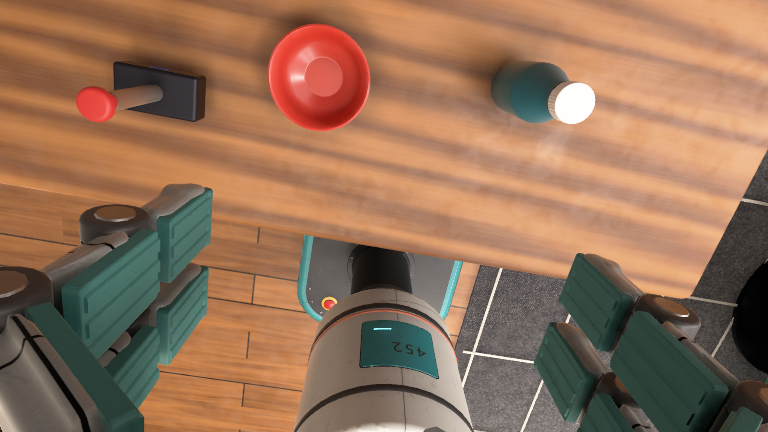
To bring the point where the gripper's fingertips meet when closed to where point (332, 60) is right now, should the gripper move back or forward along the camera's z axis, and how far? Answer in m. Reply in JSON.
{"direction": "forward", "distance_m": 0.346}

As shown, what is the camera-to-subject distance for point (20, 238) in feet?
4.63

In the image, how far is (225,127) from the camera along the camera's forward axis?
528 millimetres

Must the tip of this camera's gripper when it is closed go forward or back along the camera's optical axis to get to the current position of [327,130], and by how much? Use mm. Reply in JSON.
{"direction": "forward", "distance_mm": 333}

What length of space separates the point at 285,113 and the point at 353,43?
0.344ft

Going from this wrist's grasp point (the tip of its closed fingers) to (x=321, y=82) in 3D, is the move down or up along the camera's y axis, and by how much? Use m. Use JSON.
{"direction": "up", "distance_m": 0.180}

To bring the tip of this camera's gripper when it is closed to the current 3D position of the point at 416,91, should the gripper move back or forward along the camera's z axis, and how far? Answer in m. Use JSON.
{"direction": "forward", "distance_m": 0.367}

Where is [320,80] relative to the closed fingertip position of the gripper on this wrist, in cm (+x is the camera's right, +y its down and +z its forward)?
(-7.5, -18.2, 35.4)

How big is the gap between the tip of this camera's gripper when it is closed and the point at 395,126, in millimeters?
405

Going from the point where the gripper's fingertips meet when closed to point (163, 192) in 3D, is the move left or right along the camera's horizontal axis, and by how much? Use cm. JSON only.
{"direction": "left", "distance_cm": 6.5}

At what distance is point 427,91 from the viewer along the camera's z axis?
20.28 inches

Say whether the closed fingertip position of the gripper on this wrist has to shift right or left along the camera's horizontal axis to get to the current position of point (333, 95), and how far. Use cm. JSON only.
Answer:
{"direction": "left", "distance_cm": 6.1}

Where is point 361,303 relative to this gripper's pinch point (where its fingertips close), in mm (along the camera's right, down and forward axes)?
(-44, 143, 668)

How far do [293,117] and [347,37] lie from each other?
103 millimetres

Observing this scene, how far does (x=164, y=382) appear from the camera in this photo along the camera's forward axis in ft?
5.37

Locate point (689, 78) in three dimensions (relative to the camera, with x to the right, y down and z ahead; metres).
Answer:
(0.366, -0.165, 0.513)

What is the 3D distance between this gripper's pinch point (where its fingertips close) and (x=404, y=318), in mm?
644

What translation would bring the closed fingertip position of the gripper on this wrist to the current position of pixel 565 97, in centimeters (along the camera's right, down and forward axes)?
(14.9, -12.1, 20.6)

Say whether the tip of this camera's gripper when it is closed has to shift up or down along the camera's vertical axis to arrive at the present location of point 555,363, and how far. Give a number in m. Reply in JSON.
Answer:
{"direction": "down", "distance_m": 0.027}

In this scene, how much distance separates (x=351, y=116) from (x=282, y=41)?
104 millimetres
